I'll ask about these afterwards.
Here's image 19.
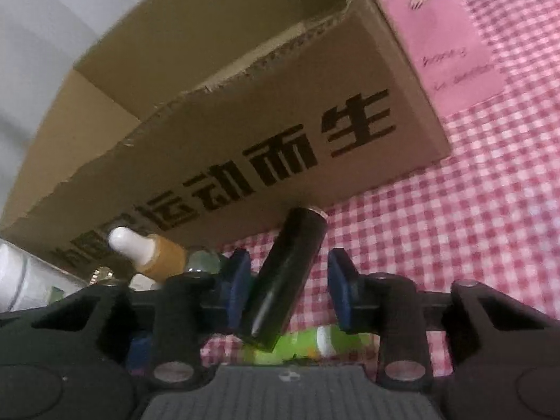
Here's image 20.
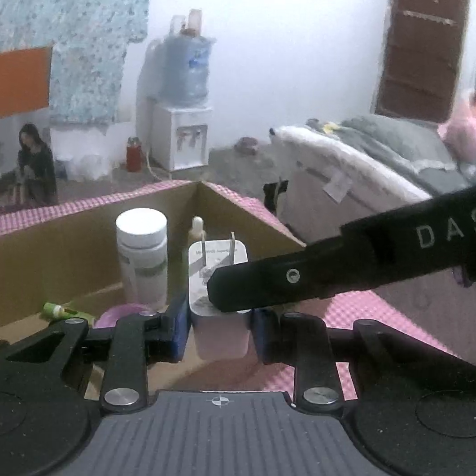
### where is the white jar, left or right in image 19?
left

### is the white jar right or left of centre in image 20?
left

